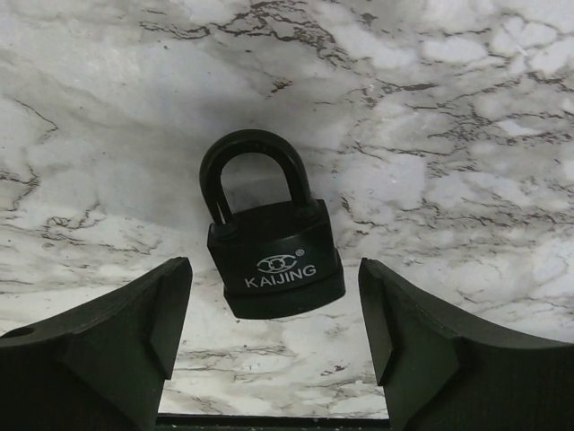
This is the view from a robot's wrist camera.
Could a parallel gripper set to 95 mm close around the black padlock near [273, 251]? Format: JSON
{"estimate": true}
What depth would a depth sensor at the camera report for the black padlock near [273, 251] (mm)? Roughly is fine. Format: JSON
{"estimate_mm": 144}
